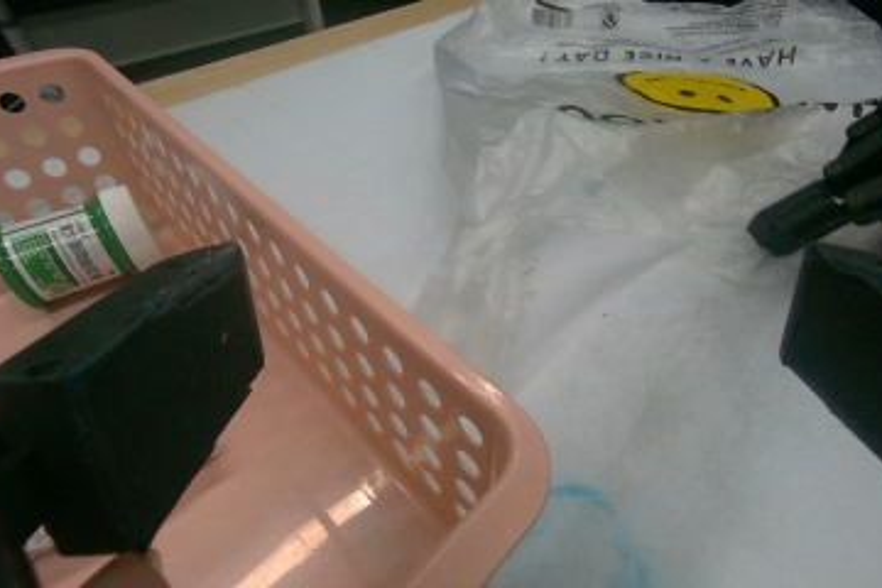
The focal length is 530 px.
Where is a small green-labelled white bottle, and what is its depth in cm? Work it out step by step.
Position in the image: (67, 246)
Edge pixels: (58, 212), (87, 288)
Size in the image = √((87 - 58)² + (288 - 212)²) = 81 px
True size ≈ 3.4 cm
Depth = focal length · true size / size in the image = 530 · 3.4 / 81 = 22.2 cm
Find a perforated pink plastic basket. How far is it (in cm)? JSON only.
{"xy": [380, 368], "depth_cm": 15.2}
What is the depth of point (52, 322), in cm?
23.2
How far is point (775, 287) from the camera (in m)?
0.27
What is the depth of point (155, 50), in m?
1.43
